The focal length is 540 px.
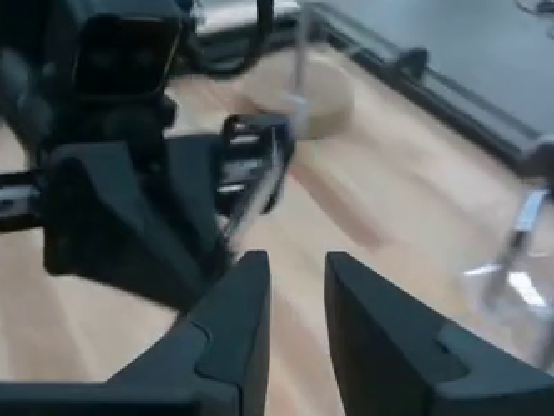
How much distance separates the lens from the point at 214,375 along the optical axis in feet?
0.198

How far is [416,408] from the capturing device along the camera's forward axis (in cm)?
6.5

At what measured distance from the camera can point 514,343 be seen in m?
0.452

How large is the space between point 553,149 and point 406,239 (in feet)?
0.497

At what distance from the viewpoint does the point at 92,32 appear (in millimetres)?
191

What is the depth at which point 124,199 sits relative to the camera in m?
0.185

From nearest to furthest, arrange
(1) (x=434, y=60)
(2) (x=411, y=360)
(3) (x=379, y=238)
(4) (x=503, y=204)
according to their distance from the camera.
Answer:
(2) (x=411, y=360)
(3) (x=379, y=238)
(4) (x=503, y=204)
(1) (x=434, y=60)

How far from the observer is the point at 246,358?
65 mm

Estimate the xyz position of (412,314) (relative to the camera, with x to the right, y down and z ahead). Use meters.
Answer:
(0.019, 0.015, 0.078)

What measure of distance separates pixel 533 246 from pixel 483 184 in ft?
0.301

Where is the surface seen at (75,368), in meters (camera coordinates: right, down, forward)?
(-0.151, 0.120, 0.405)

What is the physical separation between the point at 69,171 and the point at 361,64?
63.8 centimetres

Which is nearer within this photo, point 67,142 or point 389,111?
point 67,142

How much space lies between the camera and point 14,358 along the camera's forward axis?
15.99 inches

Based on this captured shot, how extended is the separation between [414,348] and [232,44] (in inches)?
29.60

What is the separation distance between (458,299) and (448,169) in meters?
0.182

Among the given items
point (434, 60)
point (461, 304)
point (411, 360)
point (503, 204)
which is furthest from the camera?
point (434, 60)

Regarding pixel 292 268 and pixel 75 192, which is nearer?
pixel 75 192

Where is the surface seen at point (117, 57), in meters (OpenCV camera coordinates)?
(-0.062, -0.058, 0.203)

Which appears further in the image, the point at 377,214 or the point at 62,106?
the point at 377,214

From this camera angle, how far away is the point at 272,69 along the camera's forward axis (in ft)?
2.269

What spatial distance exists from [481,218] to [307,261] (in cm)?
19.0

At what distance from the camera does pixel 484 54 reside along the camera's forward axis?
272.2 centimetres
